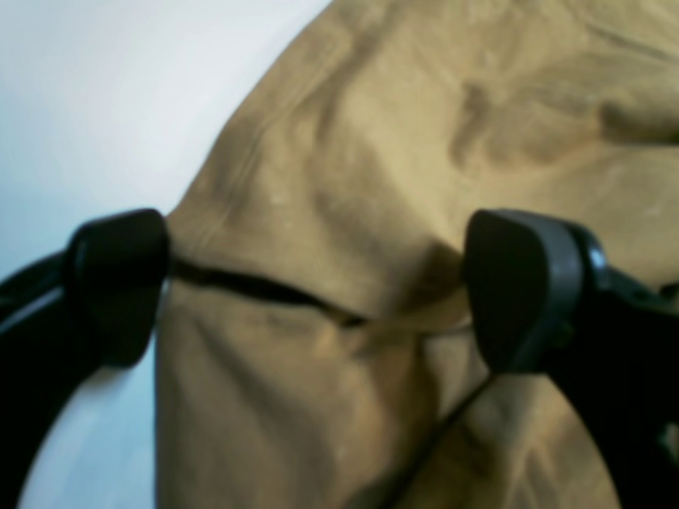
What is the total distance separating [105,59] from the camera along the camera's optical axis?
0.479 ft

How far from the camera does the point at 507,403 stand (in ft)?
0.438

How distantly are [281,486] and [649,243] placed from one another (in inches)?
6.01

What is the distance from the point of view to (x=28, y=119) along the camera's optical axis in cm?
13.1

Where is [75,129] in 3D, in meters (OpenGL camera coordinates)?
(-0.096, 0.046, -0.135)

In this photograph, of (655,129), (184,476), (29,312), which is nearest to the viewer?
(29,312)

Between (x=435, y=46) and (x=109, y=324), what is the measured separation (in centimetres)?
18.0

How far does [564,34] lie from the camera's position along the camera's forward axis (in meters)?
0.188

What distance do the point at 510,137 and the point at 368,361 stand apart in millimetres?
112

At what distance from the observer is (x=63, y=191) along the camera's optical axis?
0.127 metres

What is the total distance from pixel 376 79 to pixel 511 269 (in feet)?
0.394

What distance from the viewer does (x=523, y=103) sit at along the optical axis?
0.172m

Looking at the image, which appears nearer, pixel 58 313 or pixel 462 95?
pixel 58 313

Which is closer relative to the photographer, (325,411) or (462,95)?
(325,411)

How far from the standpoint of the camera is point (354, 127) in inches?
6.03

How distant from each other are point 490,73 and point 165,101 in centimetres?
14.4

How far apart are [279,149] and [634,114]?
0.149 m

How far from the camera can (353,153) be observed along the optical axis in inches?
5.89

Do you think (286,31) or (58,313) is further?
(286,31)

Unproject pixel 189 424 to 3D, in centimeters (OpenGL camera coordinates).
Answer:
(-4.5, -5.1, -11.3)

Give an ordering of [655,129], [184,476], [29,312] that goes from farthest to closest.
[655,129] > [184,476] > [29,312]

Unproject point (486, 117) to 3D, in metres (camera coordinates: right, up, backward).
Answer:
(0.064, 0.060, -0.172)

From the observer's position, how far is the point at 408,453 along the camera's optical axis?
124 mm
